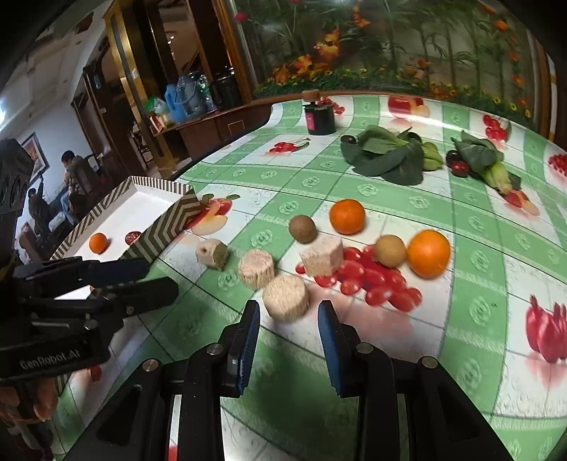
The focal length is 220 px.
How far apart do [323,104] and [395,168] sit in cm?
23.4

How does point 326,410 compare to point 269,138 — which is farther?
point 269,138

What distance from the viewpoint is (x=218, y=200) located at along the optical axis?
0.269 meters

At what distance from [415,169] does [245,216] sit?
215 mm

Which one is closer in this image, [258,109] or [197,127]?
[258,109]

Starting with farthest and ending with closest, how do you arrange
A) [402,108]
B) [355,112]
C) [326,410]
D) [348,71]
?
[348,71] > [355,112] > [402,108] > [326,410]

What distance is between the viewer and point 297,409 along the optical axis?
0.328 feet

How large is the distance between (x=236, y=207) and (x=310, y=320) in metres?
0.163

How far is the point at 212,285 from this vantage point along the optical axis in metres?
0.175

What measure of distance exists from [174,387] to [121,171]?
12.976ft

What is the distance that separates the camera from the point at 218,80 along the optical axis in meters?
1.016

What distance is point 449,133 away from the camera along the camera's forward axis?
0.280 m

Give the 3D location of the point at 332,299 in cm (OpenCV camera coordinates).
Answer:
(3.2, 3.2, 14.4)

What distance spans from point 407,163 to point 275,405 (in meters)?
0.274

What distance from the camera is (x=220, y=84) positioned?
103.6 centimetres

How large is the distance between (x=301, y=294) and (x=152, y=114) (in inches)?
81.86

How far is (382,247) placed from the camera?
14.1cm

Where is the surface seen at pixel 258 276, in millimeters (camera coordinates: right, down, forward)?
(-19, 17, 155)

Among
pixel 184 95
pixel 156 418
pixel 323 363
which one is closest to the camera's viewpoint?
pixel 156 418

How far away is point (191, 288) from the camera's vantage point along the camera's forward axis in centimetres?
17.9

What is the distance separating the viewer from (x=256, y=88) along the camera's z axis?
3.586ft

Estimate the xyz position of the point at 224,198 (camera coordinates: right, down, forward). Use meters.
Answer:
(-0.078, -0.069, 0.269)

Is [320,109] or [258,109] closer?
[320,109]
